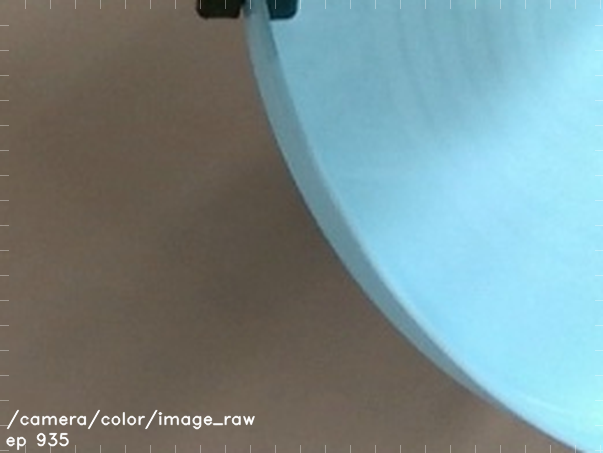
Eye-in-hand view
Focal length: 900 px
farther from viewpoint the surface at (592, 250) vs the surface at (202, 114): the surface at (202, 114)
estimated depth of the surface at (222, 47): 59.1 cm
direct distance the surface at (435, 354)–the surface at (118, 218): 38.5 cm
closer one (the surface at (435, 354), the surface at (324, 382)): the surface at (435, 354)
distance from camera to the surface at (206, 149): 55.7 cm
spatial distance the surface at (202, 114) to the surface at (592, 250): 40.4 cm
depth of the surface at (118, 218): 53.0 cm
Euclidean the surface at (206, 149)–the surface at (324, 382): 16.3 cm
